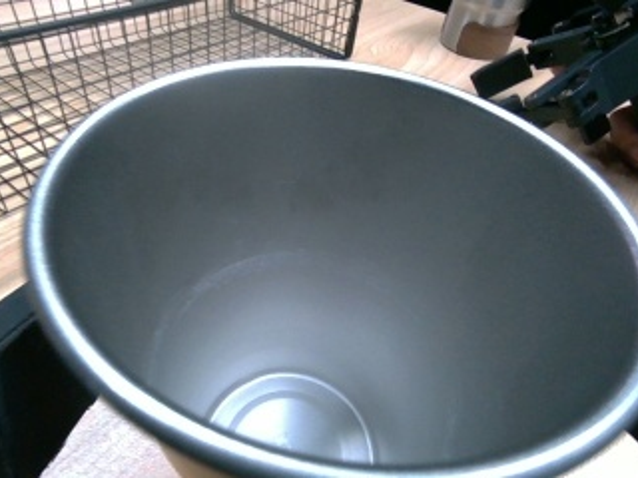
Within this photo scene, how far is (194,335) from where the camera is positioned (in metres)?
0.12

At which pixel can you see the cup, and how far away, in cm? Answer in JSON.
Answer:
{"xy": [347, 259], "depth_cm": 12.3}

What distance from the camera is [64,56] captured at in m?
0.32

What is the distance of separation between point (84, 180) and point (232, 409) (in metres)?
0.10

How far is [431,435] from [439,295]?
0.117 feet

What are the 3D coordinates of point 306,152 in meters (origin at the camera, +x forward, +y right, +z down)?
(0.105, -0.003, -0.021)

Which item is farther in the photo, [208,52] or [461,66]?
[461,66]

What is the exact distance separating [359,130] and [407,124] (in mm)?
11

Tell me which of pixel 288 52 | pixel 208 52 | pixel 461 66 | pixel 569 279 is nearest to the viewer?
pixel 569 279

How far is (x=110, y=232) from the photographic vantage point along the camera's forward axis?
0.07 metres

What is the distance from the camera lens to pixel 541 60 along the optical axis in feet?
1.08

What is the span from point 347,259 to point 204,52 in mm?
301

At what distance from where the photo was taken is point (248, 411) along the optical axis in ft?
0.47

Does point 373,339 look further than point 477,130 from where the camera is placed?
Yes

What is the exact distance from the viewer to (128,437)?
0.456 ft

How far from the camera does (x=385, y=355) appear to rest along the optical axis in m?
0.13

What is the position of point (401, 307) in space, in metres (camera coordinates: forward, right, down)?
(0.121, 0.023, 0.019)

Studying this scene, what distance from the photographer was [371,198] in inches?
4.36
